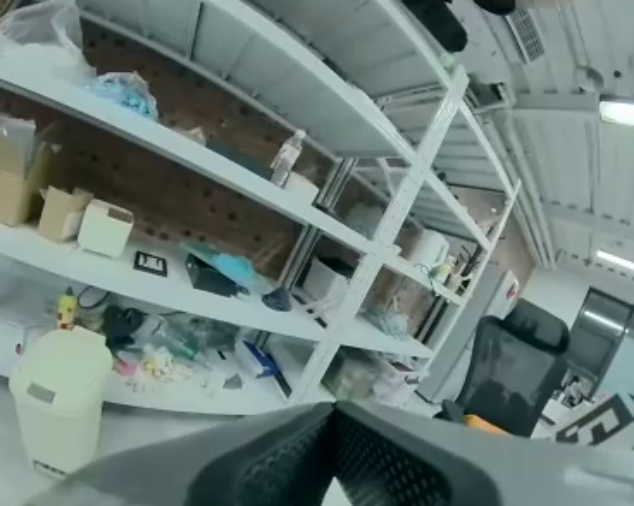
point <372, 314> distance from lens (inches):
60.9
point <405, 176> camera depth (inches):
39.5
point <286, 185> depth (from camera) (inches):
34.6
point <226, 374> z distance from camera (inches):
41.3
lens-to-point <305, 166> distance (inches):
56.1
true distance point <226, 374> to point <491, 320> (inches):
47.5
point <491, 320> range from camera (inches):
39.4
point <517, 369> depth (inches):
35.7
